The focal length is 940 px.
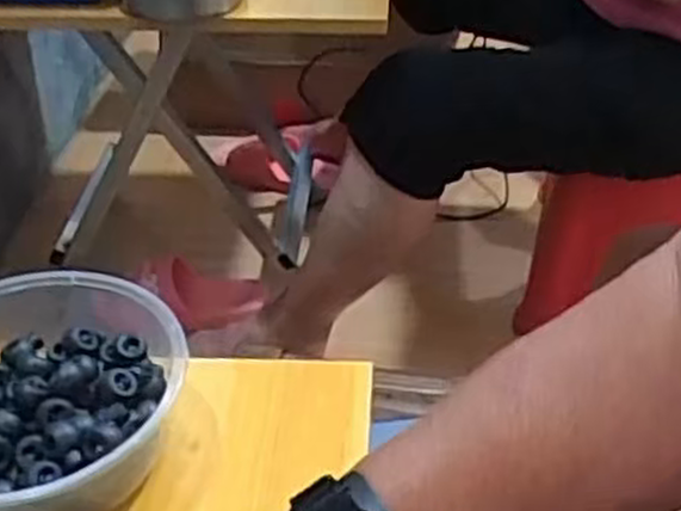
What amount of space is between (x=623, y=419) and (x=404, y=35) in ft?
3.81

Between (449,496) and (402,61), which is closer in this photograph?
(449,496)

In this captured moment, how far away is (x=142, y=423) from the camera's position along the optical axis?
41.6 cm

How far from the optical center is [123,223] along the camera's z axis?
137.2 centimetres

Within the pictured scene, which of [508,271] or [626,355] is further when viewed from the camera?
[508,271]

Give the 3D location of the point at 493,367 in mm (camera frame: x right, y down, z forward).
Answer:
(56, 41, 344)

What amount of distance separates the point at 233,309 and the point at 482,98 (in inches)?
18.31

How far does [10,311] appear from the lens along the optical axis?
1.23 meters

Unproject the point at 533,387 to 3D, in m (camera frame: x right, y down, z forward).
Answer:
(0.069, 0.047, 0.335)

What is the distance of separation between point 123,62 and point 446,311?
1.766ft

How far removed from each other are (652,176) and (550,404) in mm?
769

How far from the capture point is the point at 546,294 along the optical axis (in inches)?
47.66

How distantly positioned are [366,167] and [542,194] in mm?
568

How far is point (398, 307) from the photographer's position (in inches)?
50.45

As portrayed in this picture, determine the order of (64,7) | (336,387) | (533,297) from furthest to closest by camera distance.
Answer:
(533,297)
(64,7)
(336,387)

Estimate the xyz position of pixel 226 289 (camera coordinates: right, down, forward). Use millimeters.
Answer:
(-152, 45, 1254)

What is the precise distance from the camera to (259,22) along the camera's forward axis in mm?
888

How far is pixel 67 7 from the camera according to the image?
89.2cm

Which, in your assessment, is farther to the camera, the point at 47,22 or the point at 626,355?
the point at 47,22

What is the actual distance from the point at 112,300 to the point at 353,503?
99.0cm

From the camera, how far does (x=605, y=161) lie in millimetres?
1018

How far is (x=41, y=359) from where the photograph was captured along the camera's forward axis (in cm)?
47.4

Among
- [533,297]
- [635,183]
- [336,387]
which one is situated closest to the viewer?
[336,387]
